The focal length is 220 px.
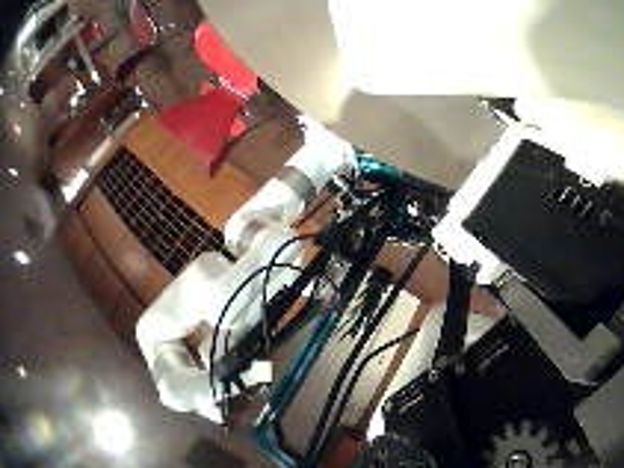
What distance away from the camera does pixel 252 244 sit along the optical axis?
366mm

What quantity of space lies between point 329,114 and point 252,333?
36.8cm

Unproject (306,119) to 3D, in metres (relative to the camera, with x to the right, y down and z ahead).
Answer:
(-0.023, -0.266, 0.504)

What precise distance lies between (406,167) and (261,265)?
277 mm

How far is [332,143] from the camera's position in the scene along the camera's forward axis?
489mm

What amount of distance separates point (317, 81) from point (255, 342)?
404 millimetres

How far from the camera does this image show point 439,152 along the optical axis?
0.273 m

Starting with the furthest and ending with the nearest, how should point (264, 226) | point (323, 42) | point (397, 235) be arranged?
point (397, 235), point (264, 226), point (323, 42)

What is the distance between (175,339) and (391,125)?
505 mm

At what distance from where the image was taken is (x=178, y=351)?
1.194ft

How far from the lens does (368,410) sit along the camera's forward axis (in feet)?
8.721

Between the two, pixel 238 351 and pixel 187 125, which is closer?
pixel 238 351

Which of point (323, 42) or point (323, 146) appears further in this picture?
point (323, 146)

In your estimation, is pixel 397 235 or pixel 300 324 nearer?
pixel 300 324

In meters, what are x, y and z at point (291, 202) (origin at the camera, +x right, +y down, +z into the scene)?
(-0.042, -0.061, 0.451)

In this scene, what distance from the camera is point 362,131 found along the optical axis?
0.344 metres

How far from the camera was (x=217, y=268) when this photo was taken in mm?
359

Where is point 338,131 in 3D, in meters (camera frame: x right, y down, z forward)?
(0.041, -0.181, 0.380)

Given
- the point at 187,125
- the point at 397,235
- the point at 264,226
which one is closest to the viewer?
the point at 264,226

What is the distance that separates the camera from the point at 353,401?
2704 millimetres

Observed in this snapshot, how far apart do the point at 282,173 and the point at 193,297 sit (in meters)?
0.282

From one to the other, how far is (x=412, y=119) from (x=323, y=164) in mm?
244

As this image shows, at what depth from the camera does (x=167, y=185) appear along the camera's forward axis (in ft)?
10.397
